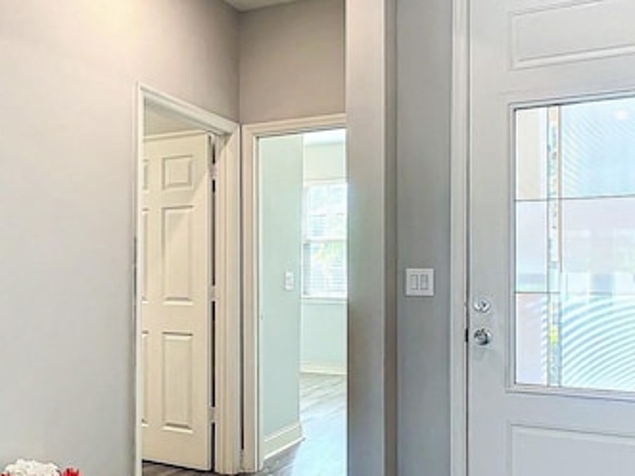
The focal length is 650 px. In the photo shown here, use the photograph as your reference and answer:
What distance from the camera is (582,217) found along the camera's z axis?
2708mm

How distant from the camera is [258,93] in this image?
4.00 metres

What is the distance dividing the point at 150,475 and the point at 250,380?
835 millimetres

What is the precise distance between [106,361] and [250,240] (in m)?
1.28

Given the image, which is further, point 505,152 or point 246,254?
point 246,254

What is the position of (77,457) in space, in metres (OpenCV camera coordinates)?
(-1.05, 0.97, 2.76)

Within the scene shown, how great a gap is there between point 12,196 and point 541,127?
85.7 inches

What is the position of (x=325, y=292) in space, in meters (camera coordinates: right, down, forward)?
(0.09, 0.71, 8.28)

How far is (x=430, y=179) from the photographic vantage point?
2.95 m

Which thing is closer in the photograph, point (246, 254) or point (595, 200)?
point (595, 200)

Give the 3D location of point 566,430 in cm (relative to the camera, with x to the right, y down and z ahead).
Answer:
(103, 80, 268)

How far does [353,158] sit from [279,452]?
234 centimetres

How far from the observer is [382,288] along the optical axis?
284 cm

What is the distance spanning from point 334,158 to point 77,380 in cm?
570

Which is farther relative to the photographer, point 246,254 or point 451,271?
point 246,254

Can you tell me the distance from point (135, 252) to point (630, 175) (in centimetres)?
221

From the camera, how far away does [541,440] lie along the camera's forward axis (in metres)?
2.71

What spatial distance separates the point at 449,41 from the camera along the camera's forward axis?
298 centimetres

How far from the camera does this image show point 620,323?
2626 mm

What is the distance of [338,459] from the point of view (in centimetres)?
422

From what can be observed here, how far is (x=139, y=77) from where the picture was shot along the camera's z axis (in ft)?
10.5
